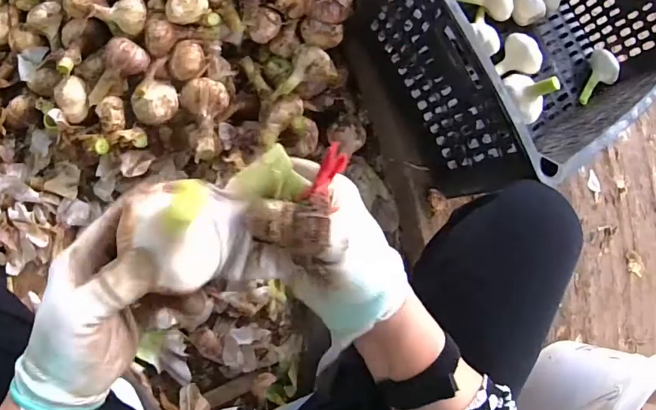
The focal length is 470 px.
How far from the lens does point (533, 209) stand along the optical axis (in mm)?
386

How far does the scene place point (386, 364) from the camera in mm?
305

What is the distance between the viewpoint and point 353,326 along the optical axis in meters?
0.29

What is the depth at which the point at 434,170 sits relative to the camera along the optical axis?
2.057ft

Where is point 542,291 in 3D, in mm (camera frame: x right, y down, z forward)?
(194, 69, 373)

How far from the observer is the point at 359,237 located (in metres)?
0.27

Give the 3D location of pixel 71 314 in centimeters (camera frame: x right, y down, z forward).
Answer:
(-13.3, 5.8, 21.3)

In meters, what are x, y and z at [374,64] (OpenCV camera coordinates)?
(0.071, -0.188, 0.617)

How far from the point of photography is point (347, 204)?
11.21 inches

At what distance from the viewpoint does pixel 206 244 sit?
252 millimetres

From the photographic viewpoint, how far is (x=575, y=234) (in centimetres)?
38.2

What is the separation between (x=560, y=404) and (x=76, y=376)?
0.56 metres

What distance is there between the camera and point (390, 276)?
286 mm
